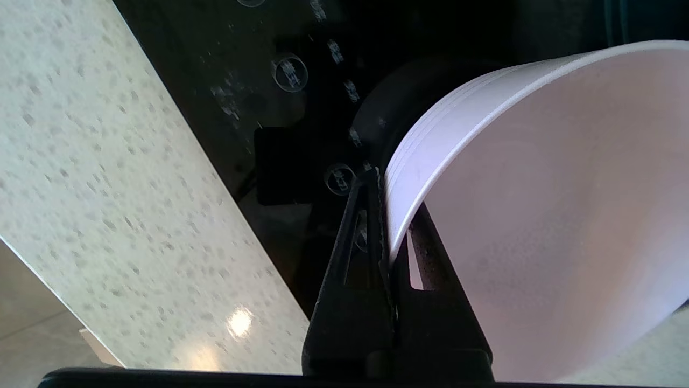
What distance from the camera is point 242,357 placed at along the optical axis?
188 mm

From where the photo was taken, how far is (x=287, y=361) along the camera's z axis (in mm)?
192

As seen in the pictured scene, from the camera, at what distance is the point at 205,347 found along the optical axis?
0.183 m

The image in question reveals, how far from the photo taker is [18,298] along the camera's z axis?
1100 mm

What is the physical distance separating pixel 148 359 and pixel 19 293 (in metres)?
1.325

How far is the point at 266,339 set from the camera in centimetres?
18.7

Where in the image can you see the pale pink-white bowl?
[549, 215]

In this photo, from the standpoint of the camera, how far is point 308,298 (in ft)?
0.595

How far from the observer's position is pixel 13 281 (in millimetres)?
1080

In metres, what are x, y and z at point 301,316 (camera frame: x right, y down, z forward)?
(-0.024, 0.063, 0.188)

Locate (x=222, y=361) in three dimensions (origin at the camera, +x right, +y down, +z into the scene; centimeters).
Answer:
(-6.6, 8.8, 18.7)

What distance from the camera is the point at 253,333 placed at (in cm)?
18.4
